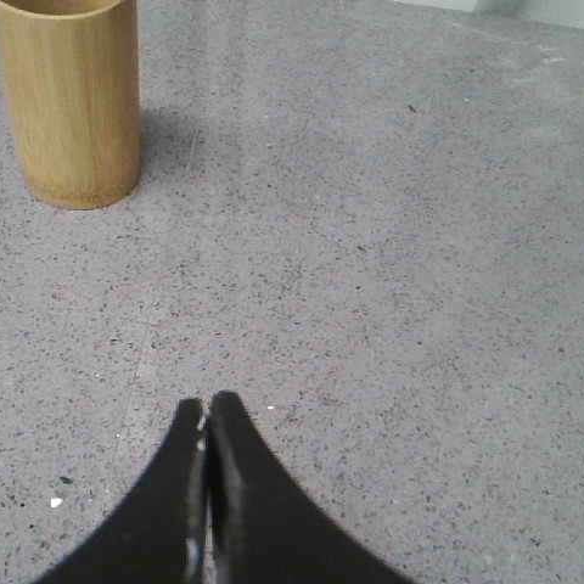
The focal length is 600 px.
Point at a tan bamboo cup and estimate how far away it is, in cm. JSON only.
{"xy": [67, 51], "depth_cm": 30.3}
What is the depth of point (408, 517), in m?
0.278
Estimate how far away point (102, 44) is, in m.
0.312
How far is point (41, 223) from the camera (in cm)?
37.6
